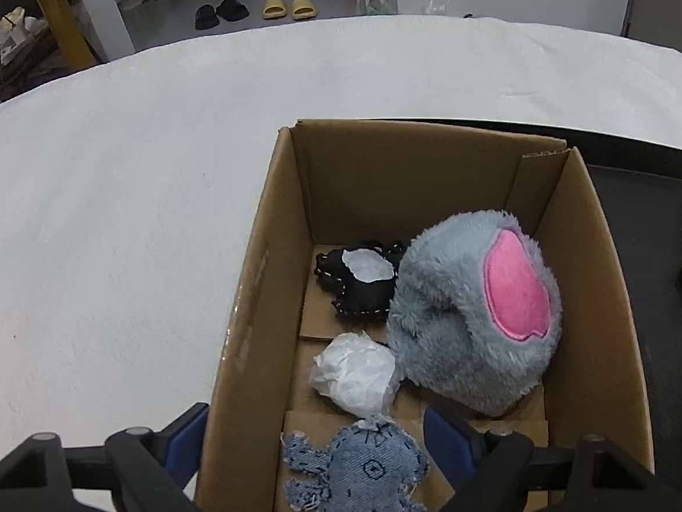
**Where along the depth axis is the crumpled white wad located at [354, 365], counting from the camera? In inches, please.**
It's about 7.2 in away.

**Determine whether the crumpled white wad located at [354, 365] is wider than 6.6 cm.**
No

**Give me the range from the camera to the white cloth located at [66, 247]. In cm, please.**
Maybe 31.3 cm.

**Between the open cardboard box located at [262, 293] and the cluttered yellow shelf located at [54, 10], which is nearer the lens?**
The closer one is the open cardboard box.

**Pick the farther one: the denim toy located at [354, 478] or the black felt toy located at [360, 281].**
Looks like the black felt toy.

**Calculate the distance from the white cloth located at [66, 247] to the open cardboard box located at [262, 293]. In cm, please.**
My estimate is 24.8 cm.

